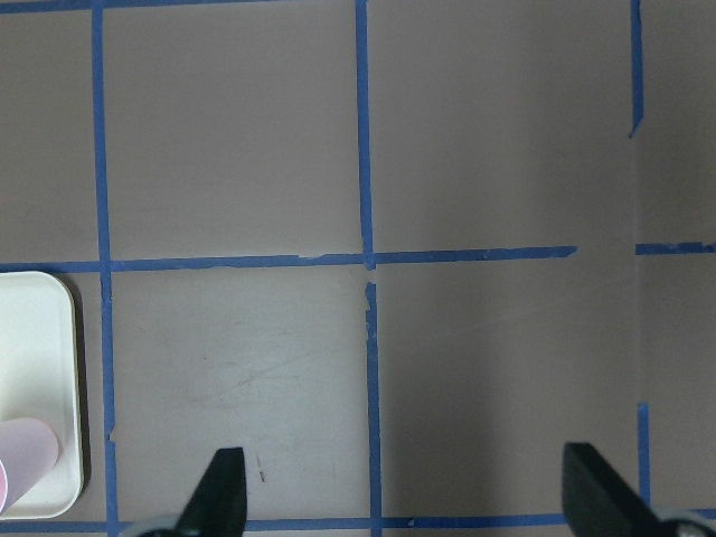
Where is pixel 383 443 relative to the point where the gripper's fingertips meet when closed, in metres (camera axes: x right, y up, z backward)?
(0.008, -0.100, -0.311)

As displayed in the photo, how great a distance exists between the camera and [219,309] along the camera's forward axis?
473 mm

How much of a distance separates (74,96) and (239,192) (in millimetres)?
176

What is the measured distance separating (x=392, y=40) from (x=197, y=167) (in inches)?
8.27

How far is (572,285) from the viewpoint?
0.47 m

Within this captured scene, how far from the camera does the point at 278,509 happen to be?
47.4 centimetres

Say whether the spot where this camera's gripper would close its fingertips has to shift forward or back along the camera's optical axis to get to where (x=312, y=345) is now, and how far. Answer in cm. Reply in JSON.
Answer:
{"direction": "forward", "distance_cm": 31.2}

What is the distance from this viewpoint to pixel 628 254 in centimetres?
46.5

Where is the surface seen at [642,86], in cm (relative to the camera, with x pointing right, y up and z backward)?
(25.2, 16.5, -46.3)

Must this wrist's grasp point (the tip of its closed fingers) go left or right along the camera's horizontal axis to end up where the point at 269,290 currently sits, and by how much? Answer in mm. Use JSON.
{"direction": "left", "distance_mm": 96}

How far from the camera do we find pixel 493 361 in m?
0.47

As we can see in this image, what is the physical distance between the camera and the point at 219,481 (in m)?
0.13

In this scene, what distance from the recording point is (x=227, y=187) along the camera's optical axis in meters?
0.47

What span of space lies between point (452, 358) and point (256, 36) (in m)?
0.34

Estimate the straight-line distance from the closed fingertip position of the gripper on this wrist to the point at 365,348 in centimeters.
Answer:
31.1

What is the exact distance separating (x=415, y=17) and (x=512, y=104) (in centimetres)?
11.8

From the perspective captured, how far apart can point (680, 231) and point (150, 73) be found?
500 mm

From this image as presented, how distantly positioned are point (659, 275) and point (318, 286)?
1.006 ft

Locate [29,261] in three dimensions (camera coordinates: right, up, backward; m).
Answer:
(-0.305, 0.009, -0.476)

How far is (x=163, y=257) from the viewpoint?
0.47 m

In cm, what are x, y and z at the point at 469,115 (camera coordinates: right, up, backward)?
(9.7, 13.9, -46.7)

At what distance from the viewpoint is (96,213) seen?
0.47 meters
